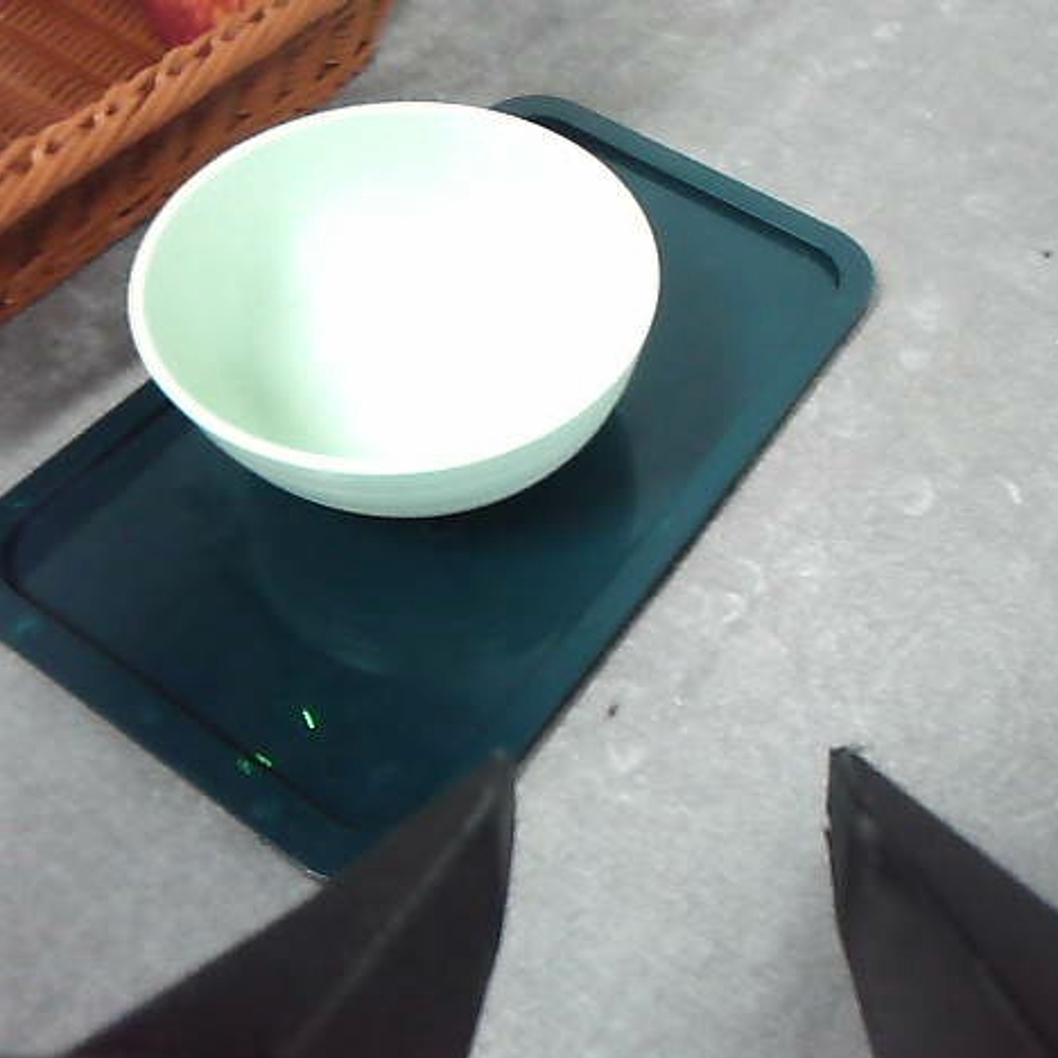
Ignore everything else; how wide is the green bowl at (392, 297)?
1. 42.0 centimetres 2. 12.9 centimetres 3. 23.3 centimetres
2.
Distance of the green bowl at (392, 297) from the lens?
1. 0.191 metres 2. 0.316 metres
2.
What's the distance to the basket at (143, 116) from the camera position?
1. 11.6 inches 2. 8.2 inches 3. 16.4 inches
1.
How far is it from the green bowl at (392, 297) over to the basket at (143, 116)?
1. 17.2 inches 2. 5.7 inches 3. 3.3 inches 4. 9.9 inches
3.
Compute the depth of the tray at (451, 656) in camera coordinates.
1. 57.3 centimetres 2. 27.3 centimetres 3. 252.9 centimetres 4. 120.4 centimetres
2.
